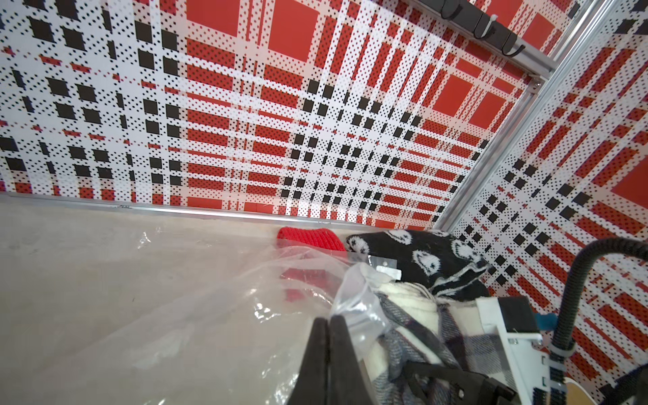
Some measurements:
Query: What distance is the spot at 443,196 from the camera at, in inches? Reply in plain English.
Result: Around 26.8 in.
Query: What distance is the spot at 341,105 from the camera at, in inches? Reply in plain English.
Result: Around 18.2 in.
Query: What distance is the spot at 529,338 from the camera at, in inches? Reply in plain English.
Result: Around 8.2 in.
